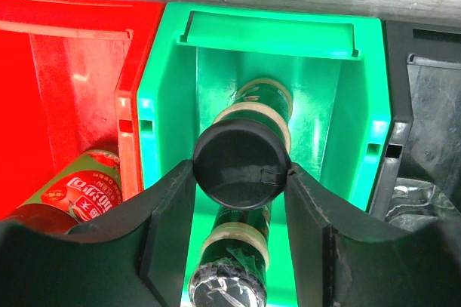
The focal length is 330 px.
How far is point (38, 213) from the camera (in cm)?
17.6
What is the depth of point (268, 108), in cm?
16.3
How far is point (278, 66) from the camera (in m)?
0.222
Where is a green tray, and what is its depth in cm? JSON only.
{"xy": [221, 46], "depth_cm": 17.9}
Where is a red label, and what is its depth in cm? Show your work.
Pixel: (83, 194)
Edge pixels: (56, 207), (115, 181)
Span in pixels = √((115 - 56)² + (207 - 181)²) = 64 px
Physical span ≈ 4.2 cm
Distance from the camera = focal length · physical span / span in pixels = 330 · 4.2 / 64 = 21.7 cm
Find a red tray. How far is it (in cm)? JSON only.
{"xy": [38, 54], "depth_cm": 23.5}
